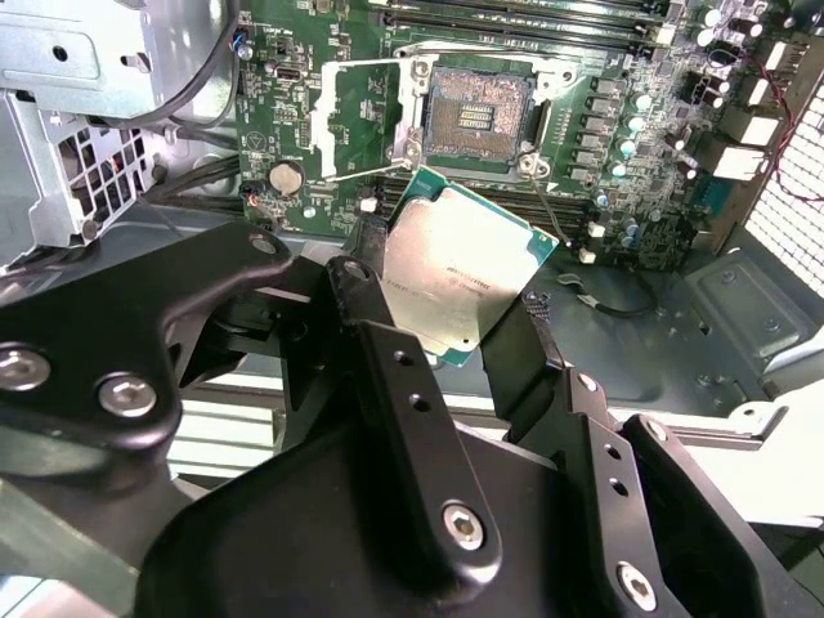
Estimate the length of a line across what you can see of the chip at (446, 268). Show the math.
True size: about 4.1 cm
Edge pixels: (387, 235), (510, 305)
Size in pixels = sqrt((510 - 387)^2 + (305 - 235)^2) = 142 px
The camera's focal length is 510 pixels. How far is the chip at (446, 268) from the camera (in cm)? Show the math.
Distance = focal length * true size / size in pixels = 510 * 4.1 / 142 = 14.7 cm
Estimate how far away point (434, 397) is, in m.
0.083
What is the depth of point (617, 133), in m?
0.304
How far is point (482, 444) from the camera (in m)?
0.086
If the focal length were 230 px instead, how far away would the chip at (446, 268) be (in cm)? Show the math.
Distance = focal length * true size / size in pixels = 230 * 4.1 / 142 = 6.6 cm
